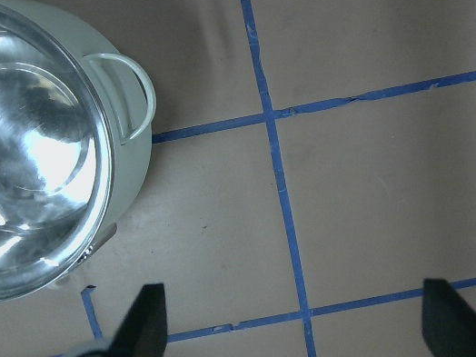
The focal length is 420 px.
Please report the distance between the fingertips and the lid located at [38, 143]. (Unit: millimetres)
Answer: 345
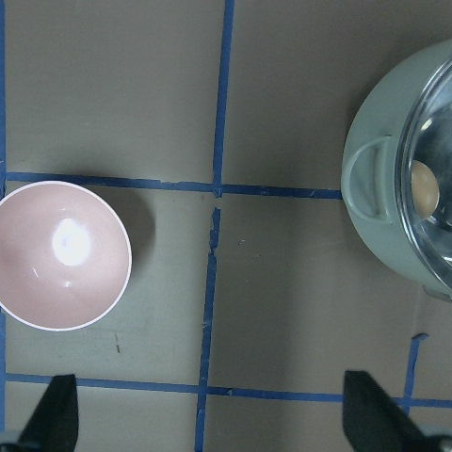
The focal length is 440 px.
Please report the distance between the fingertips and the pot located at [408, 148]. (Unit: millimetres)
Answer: 275
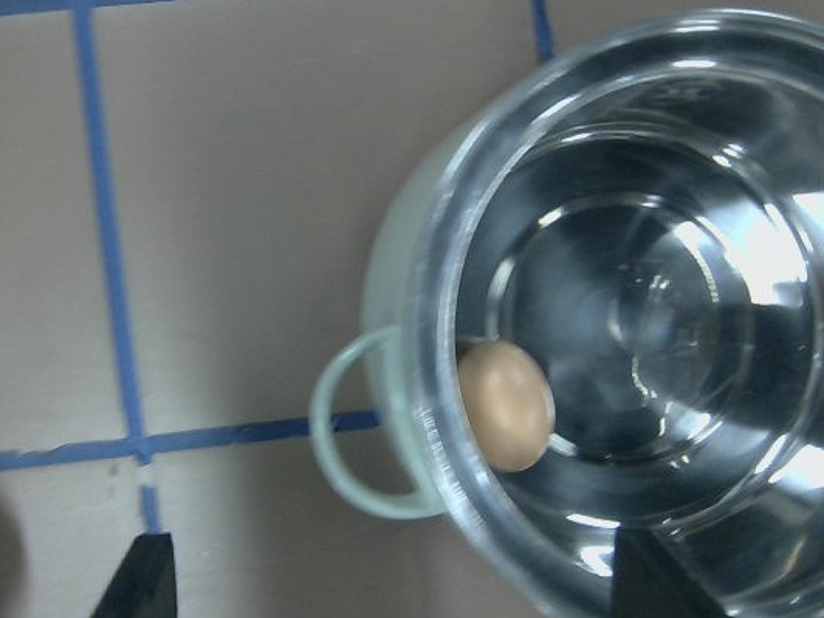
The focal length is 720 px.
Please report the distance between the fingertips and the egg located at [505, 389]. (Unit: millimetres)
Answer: 166
